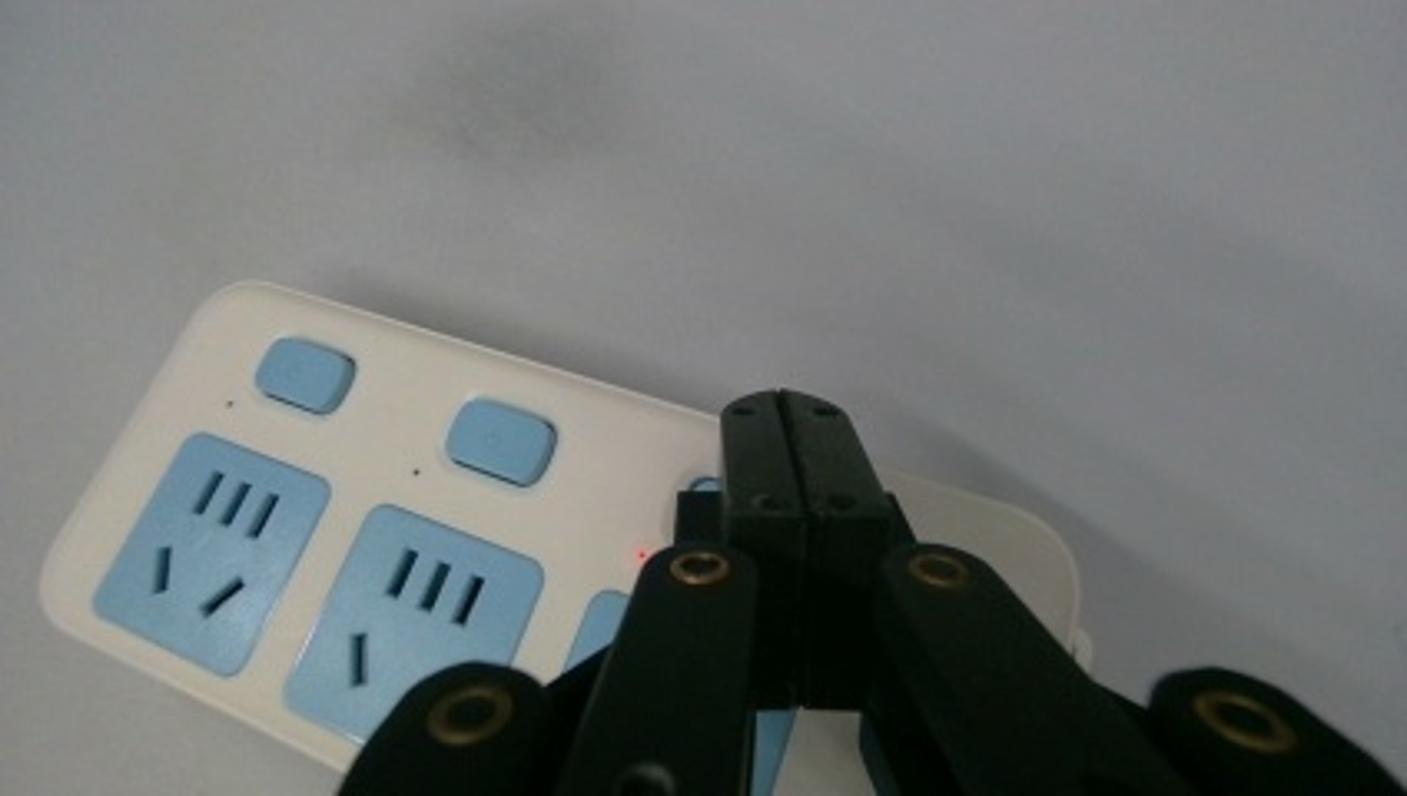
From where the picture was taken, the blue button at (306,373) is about 5 in away.
